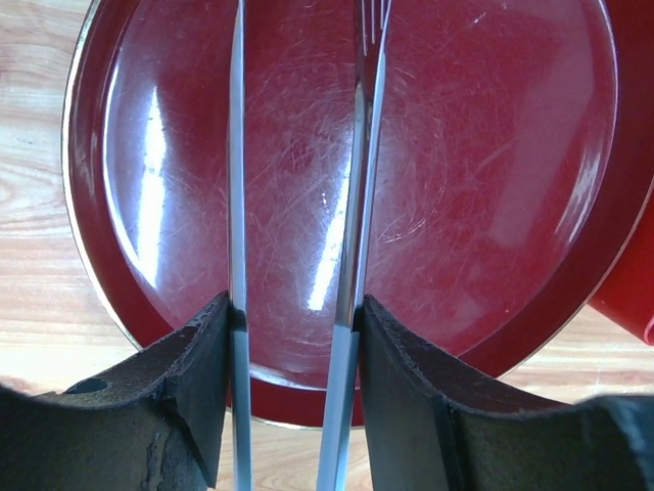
> Which of the two, point column 223, row 366 or point column 63, row 36, is further from the camera?
Point column 63, row 36.
> How big is the depth gap between point column 62, row 155 and point column 29, row 409? (in millimetres)
132 millimeters.
> Report the point-to-point distance between point column 63, row 36 and point column 610, row 248. (in millimetres)
308 millimeters.
> How much is the distance from point column 62, row 155 to point column 565, row 228? (in millimetres)
278 millimeters.
